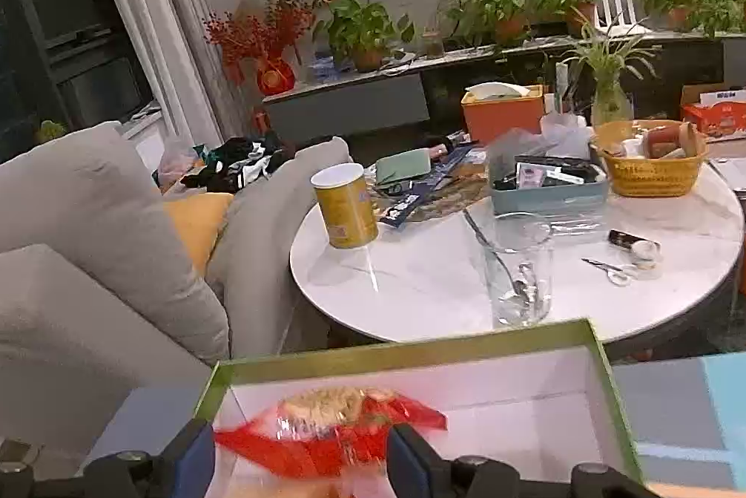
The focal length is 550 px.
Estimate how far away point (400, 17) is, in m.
2.09
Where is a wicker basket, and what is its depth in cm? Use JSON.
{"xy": [633, 177], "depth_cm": 70.7}
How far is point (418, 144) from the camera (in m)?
2.20
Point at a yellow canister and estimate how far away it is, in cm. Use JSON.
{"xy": [340, 187], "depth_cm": 82.0}
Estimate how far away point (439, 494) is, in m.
0.09
